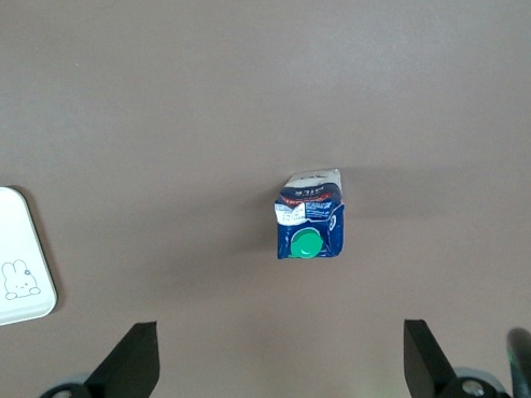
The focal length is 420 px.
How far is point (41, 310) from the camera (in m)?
0.675
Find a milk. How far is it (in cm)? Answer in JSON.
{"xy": [309, 218], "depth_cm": 44.0}
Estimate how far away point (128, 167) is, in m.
0.637
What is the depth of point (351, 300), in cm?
66.7
